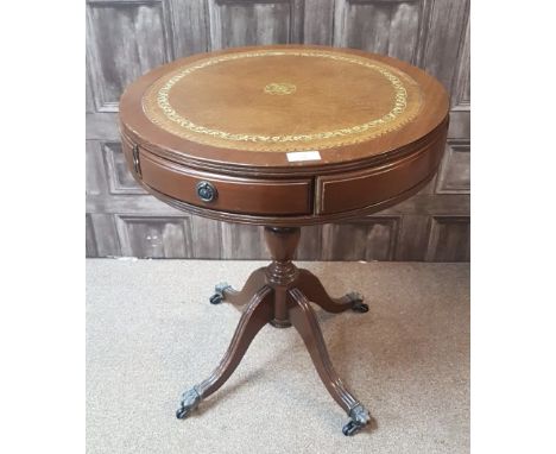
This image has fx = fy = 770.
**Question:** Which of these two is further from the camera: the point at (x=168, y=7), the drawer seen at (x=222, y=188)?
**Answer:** point at (x=168, y=7)

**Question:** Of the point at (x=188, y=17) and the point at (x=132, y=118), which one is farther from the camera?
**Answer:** point at (x=188, y=17)

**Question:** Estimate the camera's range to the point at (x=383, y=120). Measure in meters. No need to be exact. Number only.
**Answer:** 1.3

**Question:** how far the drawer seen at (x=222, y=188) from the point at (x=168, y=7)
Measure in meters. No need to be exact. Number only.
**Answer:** 0.7

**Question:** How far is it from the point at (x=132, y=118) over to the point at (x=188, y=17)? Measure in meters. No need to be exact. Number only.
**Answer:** 0.5

